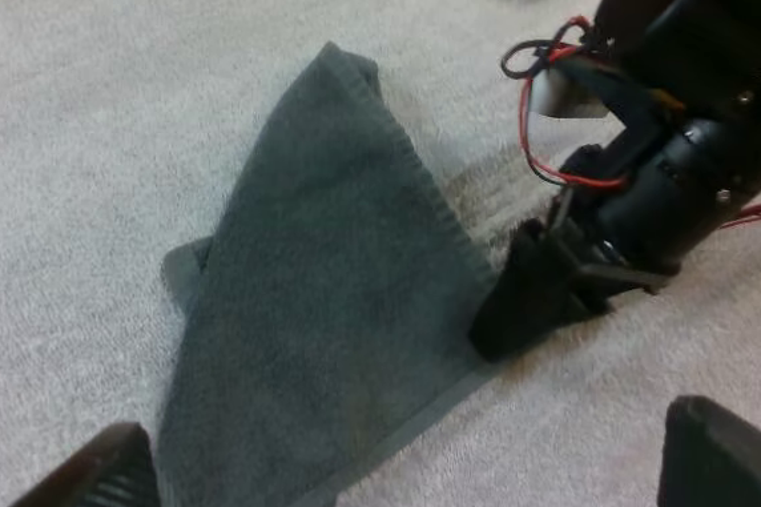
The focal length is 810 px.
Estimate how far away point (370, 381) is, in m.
0.414
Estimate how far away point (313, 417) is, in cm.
39.6
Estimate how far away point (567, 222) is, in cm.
36.8
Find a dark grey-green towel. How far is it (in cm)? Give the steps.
Position in the image: (330, 297)
Opposite edges: (221, 219), (408, 441)
Size in the image = √((408 - 221)² + (441 - 219)²) = 290 px
Real size ≈ 15.9 cm
Depth = focal length × real size / size in the image = 810 × 15.9 / 290 = 44.4 cm
